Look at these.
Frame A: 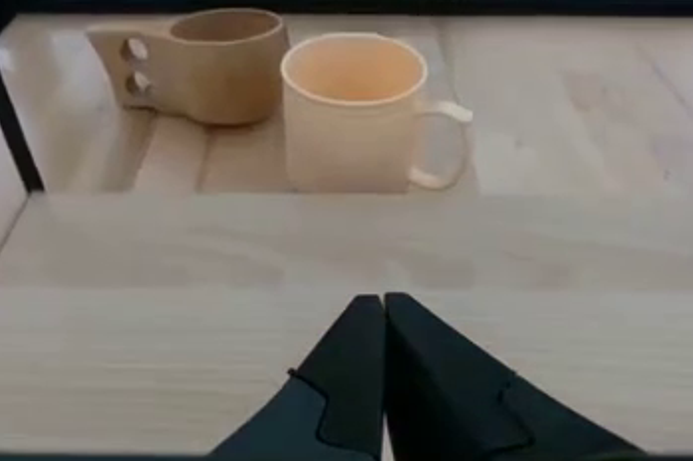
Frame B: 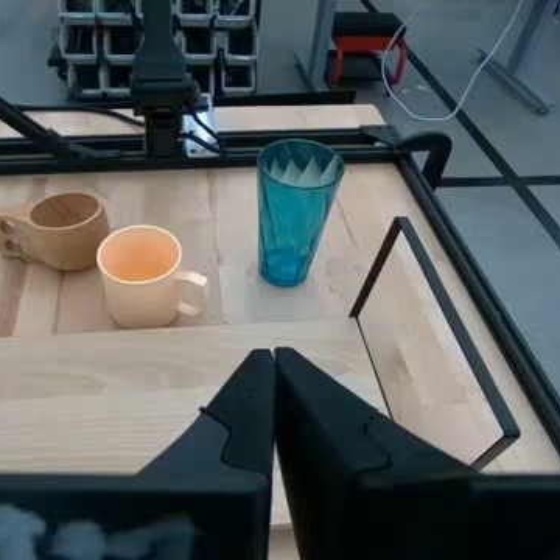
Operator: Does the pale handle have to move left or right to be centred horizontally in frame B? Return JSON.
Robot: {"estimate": "right"}
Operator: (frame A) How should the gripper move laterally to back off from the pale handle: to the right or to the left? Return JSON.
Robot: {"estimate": "left"}
